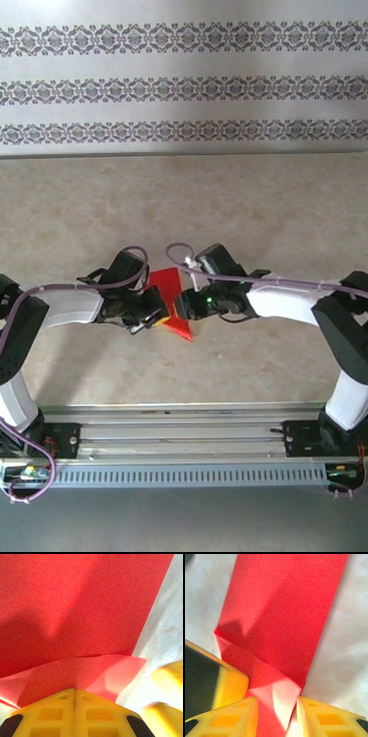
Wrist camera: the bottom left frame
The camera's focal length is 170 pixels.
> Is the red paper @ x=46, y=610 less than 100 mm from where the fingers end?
yes
